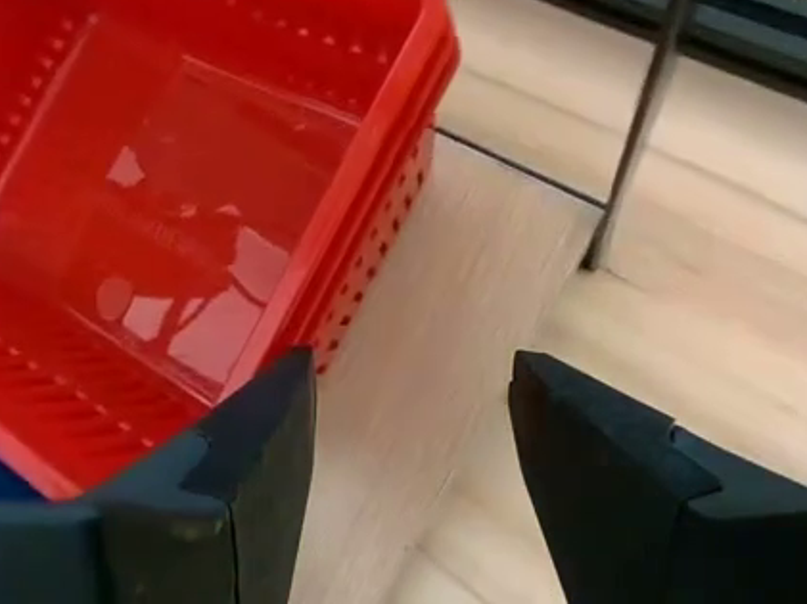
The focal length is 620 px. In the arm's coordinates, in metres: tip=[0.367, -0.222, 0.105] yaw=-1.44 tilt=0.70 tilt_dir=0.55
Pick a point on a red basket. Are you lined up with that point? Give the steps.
Red basket: at (91, 160)
Spot straight below the gripper: (479, 397)
Error right in the image ≈ -0.120 m
Error up in the image ≈ 0.078 m
Image right, in the arm's axes = (cos(yaw), sin(yaw)) = (cos(-1.44), sin(-1.44)) = (0.130, -0.991)
Image up, in the arm's axes = (-sin(yaw), cos(yaw)) = (0.991, 0.130)
Move = error right · image right + error up · image up = -0.120 · (0.130, -0.991) + 0.078 · (0.991, 0.130) = (0.062, 0.129) m
Target = tip + move = (0.367, -0.222) + (0.062, 0.129) = (0.429, -0.093) m
Distance to move = √(0.062² + 0.129²) = 0.143 m
Lined up (within 0.02 m)? 0.143 ≥ 0.02, so no
